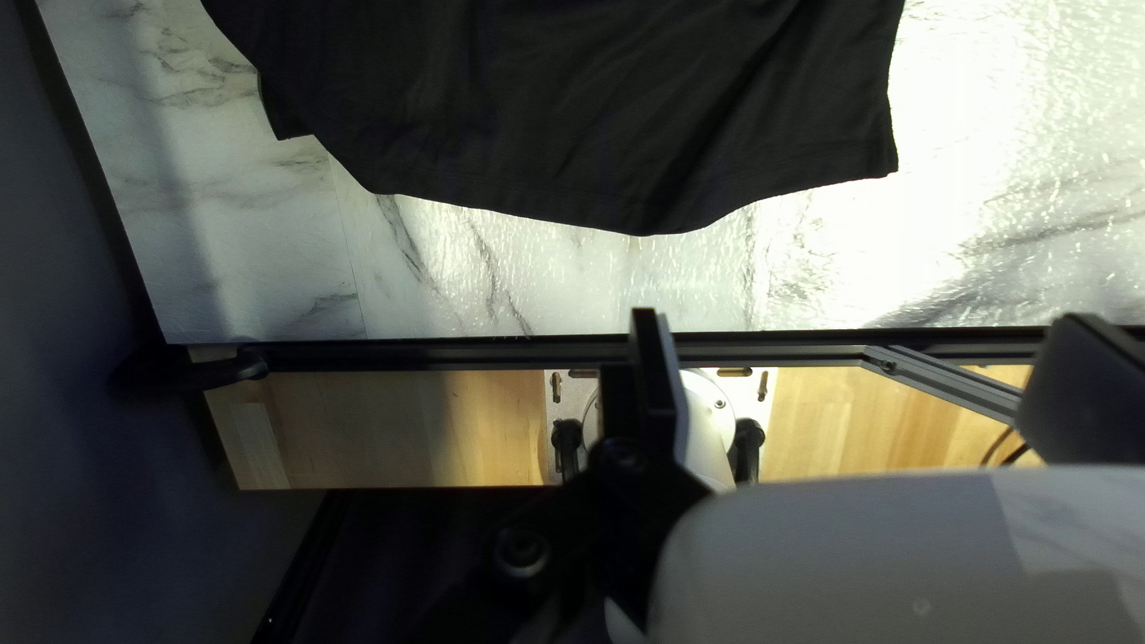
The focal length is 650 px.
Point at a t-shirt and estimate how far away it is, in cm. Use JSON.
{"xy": [614, 115], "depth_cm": 41.6}
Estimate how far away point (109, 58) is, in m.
0.405
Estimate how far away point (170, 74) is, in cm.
41.0
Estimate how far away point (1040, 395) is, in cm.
14.5
